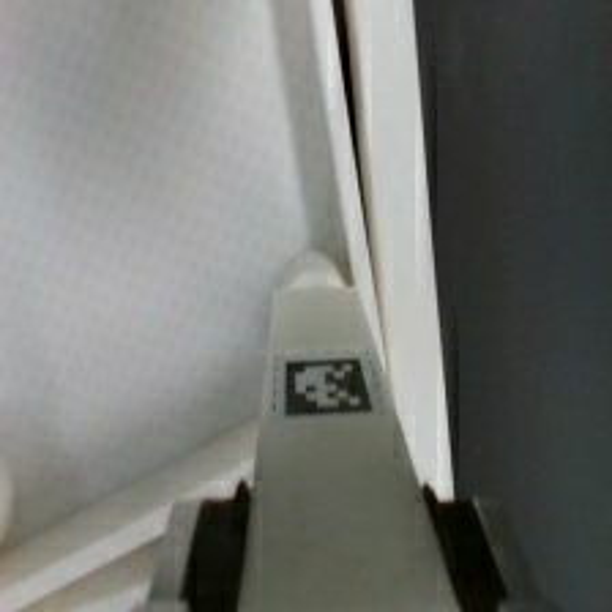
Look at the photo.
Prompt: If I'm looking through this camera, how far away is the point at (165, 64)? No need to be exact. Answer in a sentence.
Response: The image puts the point at (165, 64) at a depth of 18cm.

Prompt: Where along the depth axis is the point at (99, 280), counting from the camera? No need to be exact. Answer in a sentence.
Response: The point at (99, 280) is at a depth of 19cm.

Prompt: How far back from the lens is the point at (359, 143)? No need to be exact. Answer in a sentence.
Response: The depth of the point at (359, 143) is 16cm.

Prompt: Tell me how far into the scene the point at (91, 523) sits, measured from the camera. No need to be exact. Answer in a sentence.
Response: Looking through the camera, the point at (91, 523) is about 19cm away.

